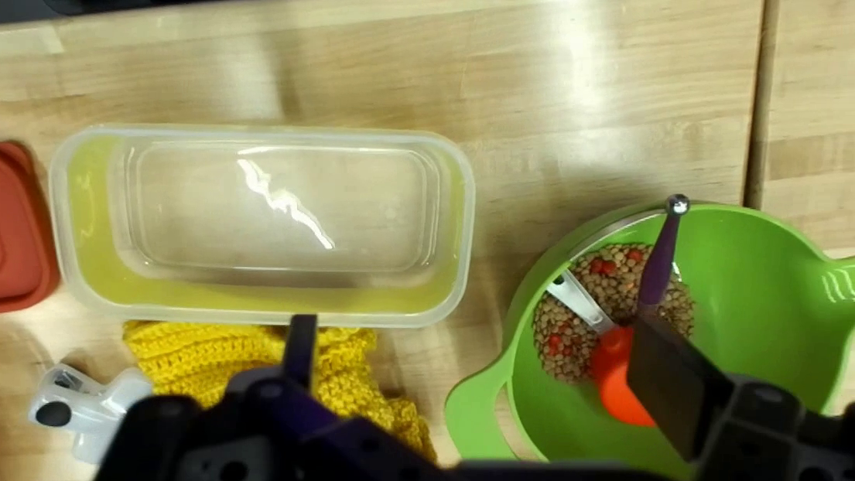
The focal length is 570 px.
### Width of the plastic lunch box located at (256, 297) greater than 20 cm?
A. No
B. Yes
A

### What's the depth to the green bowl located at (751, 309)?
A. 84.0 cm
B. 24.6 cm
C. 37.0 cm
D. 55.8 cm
C

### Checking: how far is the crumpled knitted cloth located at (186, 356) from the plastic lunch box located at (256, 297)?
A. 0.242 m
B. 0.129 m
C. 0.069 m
C

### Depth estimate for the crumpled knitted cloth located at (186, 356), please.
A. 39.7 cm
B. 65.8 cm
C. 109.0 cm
A

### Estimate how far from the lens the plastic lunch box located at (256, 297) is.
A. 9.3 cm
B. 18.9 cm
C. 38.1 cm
C

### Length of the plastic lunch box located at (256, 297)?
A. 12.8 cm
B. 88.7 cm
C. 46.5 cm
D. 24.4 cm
D

